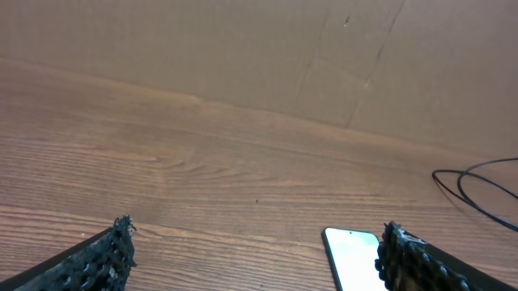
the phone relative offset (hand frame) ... 113 mm right / 178 mm down / 164 mm forward
